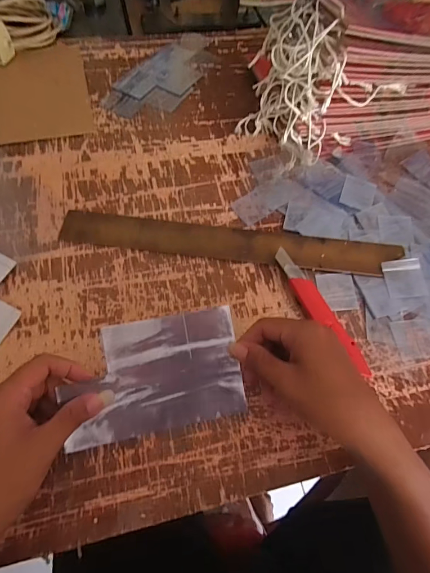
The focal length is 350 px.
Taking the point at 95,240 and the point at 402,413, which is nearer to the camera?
the point at 402,413

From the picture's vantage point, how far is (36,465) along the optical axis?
0.270m

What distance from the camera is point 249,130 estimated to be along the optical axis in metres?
0.563

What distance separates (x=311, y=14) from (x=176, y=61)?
0.288 meters

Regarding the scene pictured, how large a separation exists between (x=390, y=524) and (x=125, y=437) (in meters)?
0.246

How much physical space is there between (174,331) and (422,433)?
0.921ft

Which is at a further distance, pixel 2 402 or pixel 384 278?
pixel 384 278

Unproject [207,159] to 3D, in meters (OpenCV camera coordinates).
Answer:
(-0.011, -0.190, 0.530)

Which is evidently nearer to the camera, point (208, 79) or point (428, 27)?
point (428, 27)

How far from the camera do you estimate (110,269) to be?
0.430 metres

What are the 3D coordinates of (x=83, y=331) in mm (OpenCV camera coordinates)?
(-147, 50, 393)

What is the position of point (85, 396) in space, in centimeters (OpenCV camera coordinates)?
(-11.7, 9.9, 31.8)

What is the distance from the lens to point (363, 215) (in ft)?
1.588

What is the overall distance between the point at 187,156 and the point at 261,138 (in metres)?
0.127

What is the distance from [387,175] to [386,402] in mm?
339

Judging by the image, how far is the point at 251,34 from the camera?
0.713m

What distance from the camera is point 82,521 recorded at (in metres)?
0.315

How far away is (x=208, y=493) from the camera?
1.090 ft

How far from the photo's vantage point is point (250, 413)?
1.200 ft

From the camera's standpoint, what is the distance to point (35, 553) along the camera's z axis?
1.003ft

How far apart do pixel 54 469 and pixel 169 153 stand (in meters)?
0.429

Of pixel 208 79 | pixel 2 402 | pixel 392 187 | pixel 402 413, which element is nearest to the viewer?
pixel 2 402

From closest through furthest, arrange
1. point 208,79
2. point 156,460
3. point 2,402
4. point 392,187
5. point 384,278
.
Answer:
point 2,402
point 156,460
point 384,278
point 392,187
point 208,79
